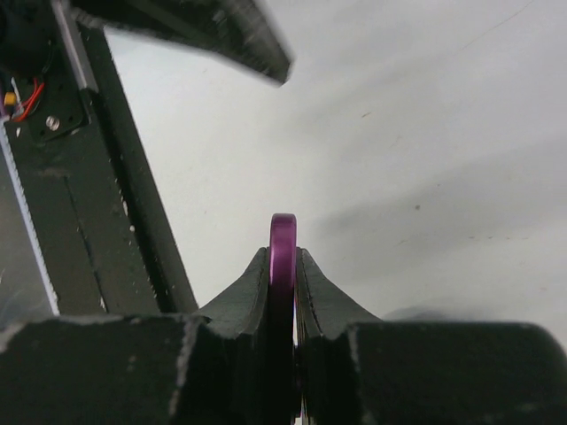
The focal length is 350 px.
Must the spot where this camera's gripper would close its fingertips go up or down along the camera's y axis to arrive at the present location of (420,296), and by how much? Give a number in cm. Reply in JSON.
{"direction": "down", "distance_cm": 6.2}

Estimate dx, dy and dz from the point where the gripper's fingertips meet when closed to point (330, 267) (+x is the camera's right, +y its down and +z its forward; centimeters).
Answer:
(4.5, 3.6, 19.9)

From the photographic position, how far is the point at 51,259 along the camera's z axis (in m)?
0.396

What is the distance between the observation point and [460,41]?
13.10 inches

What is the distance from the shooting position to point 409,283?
33.5cm

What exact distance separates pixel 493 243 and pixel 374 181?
0.409 ft

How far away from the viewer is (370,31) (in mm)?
348

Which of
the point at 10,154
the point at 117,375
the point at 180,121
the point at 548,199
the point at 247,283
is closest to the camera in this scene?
the point at 117,375

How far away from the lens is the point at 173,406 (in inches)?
1.43

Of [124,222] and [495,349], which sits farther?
[124,222]

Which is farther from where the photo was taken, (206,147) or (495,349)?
(206,147)

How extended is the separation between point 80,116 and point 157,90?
0.092m

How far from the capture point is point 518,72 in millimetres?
323

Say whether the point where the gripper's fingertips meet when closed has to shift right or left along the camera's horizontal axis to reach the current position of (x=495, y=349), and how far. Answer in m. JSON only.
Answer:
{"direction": "right", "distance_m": 0.021}

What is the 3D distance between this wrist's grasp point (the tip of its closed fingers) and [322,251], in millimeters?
205

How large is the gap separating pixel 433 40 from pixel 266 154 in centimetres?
20.0

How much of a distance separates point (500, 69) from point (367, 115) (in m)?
0.131

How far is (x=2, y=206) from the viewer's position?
417 mm

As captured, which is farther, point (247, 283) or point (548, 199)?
point (548, 199)

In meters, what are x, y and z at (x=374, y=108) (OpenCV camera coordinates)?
(0.087, -0.106, 0.345)

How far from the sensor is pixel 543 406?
0.094 feet

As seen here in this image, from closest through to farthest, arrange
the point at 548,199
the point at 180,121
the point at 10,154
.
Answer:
the point at 548,199
the point at 180,121
the point at 10,154

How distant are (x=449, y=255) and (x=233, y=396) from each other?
0.313 metres

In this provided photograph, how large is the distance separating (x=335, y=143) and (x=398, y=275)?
145 millimetres

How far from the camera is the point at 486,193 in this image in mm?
325

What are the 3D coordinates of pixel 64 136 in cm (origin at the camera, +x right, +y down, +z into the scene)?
(-25.8, -9.0, 39.7)

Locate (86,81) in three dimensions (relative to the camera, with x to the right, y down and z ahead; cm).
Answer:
(-23.3, -15.4, 39.6)
